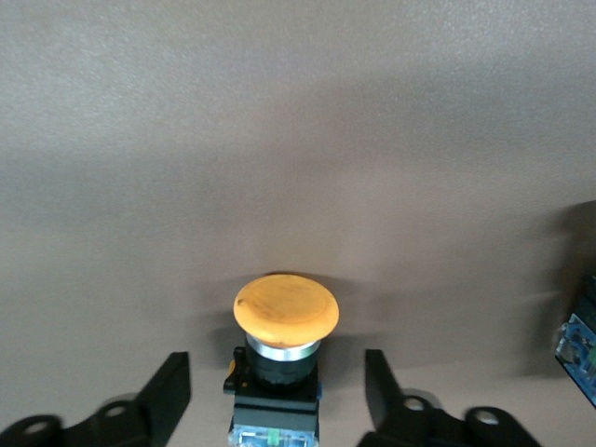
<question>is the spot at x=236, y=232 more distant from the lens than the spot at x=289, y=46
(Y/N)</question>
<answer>Y</answer>
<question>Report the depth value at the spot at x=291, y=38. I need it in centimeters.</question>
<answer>approx. 11.8 centimeters</answer>
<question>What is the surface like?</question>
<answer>Plain, smooth and grey</answer>
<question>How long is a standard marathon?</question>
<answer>About 42.2 kilometres</answer>
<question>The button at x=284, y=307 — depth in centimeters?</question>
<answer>approx. 12.7 centimeters</answer>
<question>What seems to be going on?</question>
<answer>A gripper seems to be lined up to press or pick up a push button.</answer>
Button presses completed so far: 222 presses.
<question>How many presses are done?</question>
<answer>222 presses have been completed so far.</answer>
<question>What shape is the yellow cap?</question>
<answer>Round, like a mushroom top</answer>
